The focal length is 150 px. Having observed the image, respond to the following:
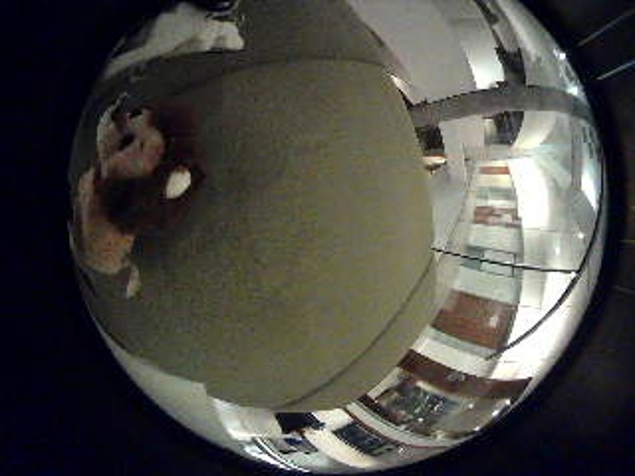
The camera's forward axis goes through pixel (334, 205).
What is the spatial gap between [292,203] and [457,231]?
3635mm

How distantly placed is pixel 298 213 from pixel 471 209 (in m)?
4.615

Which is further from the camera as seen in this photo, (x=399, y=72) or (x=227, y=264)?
(x=399, y=72)

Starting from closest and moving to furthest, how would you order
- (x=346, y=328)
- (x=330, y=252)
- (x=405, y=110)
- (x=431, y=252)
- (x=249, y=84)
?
(x=249, y=84) → (x=330, y=252) → (x=346, y=328) → (x=405, y=110) → (x=431, y=252)

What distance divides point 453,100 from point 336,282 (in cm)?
484.5

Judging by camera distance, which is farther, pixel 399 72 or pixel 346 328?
pixel 399 72

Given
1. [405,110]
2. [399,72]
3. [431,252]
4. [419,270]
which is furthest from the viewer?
[399,72]

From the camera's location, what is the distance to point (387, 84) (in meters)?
0.251

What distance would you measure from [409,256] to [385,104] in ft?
1.106

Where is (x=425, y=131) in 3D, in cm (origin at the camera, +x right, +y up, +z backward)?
(363.1, 284.8, -519.4)

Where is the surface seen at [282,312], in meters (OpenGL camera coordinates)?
(-0.065, -0.133, -0.148)

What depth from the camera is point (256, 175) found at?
0.131 m

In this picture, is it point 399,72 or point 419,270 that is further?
point 399,72

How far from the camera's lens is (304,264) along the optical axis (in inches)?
6.48

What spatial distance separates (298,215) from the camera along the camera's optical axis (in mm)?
158

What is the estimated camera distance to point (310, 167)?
16.4cm

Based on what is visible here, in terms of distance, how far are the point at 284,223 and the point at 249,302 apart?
9.7 cm

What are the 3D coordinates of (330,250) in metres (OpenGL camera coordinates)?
(-0.008, -0.063, -0.186)

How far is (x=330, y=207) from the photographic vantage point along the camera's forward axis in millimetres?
182

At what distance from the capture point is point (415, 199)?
0.322 metres

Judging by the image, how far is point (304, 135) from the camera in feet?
0.514

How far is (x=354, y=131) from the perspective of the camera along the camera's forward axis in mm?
199

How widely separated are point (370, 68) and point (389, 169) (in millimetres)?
201
